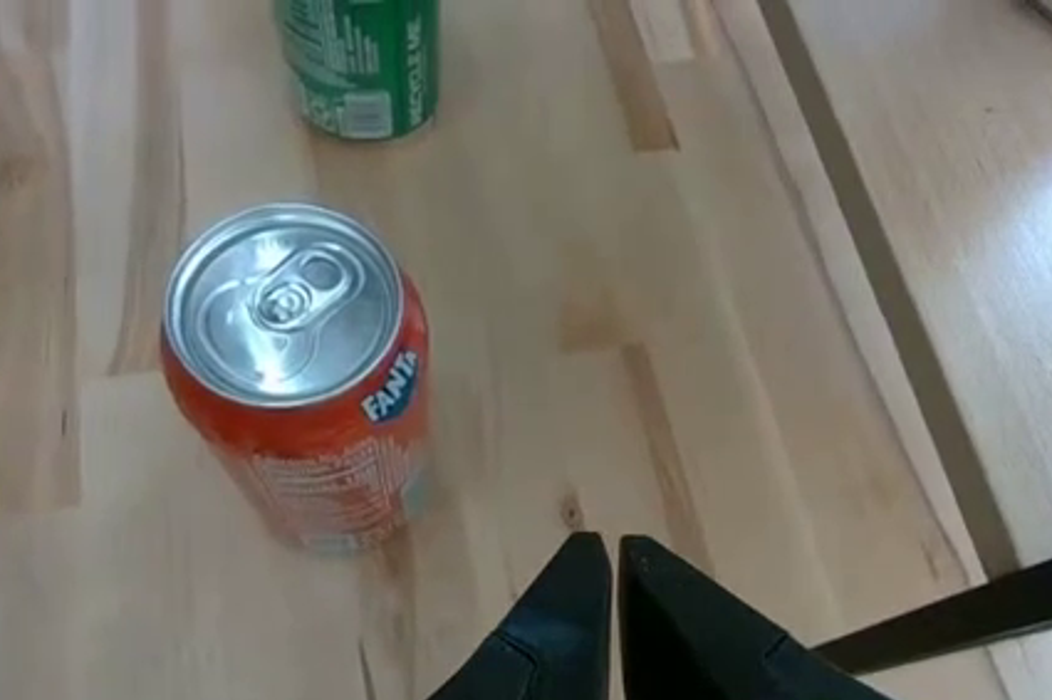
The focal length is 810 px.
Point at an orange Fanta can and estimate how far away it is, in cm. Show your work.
Location: (300, 372)
Edges: (167, 377), (424, 377)
Size in pixels = 424 - 167 = 257 px
Actual size ~ 5.9 cm
Depth = focal length * actual size / size in pixels = 810 * 5.9 / 257 = 18.6 cm
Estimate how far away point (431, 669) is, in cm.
27.7
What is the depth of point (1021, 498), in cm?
16.5
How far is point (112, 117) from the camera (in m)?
0.34
